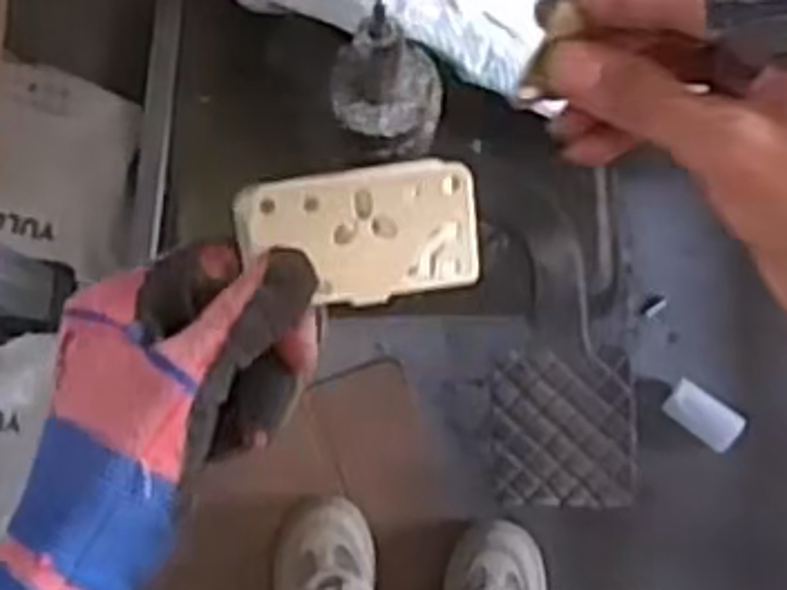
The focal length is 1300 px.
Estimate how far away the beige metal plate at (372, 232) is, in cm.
43.9
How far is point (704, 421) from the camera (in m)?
1.347
